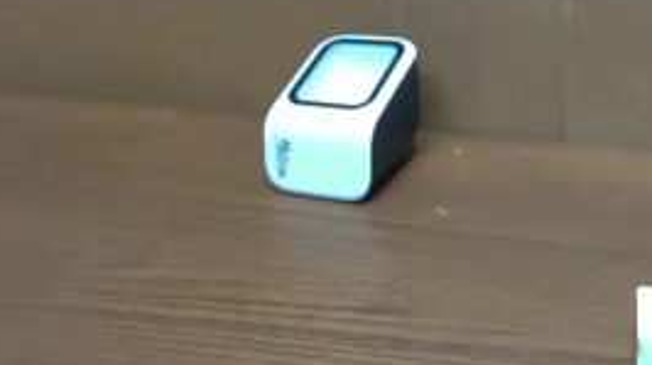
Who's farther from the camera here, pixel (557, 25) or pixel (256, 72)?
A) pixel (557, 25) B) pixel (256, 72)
B
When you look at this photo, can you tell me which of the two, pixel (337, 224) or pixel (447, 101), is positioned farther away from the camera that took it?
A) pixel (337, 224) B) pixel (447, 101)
B
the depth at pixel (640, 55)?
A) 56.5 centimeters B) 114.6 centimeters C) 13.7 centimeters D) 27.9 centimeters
A
